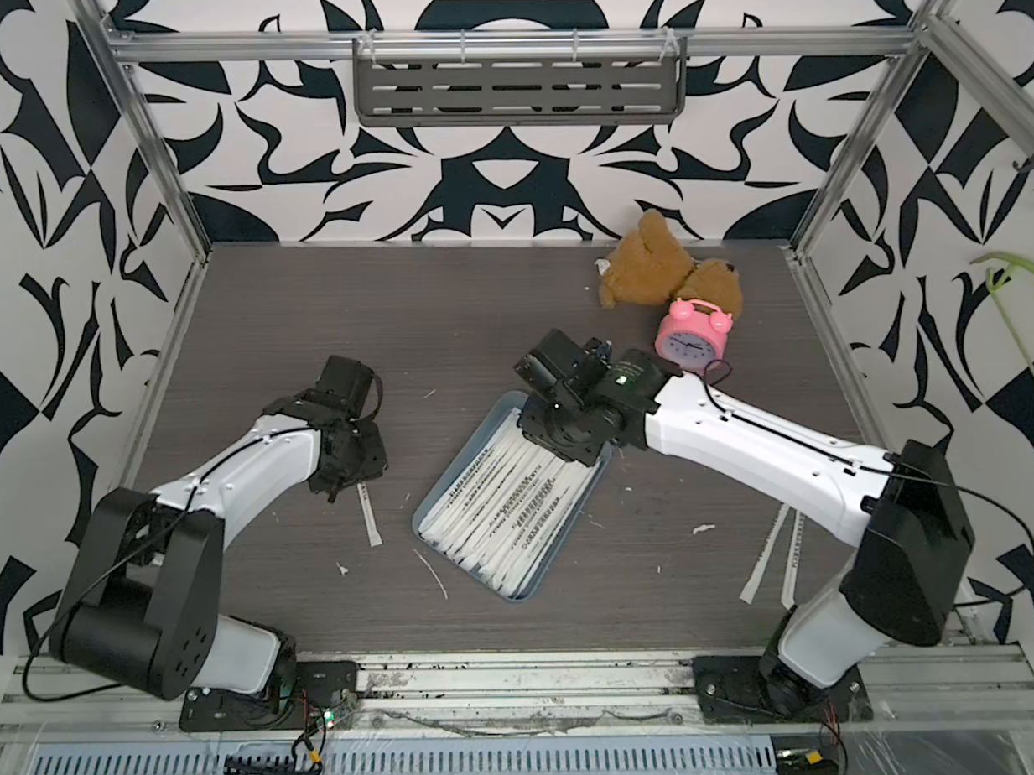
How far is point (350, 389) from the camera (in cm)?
74.1
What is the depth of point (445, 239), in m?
1.265
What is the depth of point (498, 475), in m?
0.921
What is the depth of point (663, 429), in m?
0.547
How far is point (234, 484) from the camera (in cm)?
51.8
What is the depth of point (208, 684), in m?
0.546
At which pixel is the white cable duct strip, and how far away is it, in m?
(326, 761), 0.715 m
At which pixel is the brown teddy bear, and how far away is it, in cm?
(652, 265), 107.9 cm
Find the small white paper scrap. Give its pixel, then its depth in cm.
(434, 573), 85.0 cm
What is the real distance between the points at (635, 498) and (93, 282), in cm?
85.7
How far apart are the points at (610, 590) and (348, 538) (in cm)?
35.8
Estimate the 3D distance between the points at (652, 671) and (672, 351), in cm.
47.4
